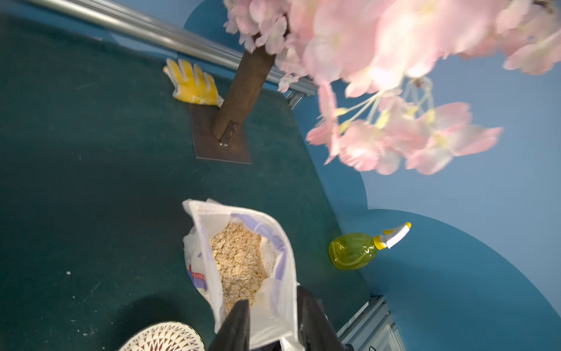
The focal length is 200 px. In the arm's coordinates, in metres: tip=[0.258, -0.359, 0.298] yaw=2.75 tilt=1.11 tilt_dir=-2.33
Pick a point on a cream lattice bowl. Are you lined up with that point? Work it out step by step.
Cream lattice bowl: pixel (168, 335)
Going straight down, the gripper lands at: (165, 307)
Offset right in the picture ≈ 0.005 m
Offset up in the picture ≈ -0.030 m
Picture right, in the arm's axes = (cos(yaw), sin(yaw)) = (cos(2.75), sin(2.75)) = (-0.924, 0.382)
Picture up, in the arm's axes = (-sin(yaw), cos(yaw)) = (-0.382, -0.924)
Move = offset right × picture right + offset up × picture up = 0.005 × (-0.924, 0.382) + (-0.030) × (-0.382, -0.924) = (0.007, 0.030) m
Target = tip + move = (0.258, -0.359) + (0.007, 0.030) = (0.265, -0.329) m
Length of the move = √(0.007² + 0.030²) = 0.031 m
Lined up (within 0.02 m)? 0.031 ≥ 0.02, so no
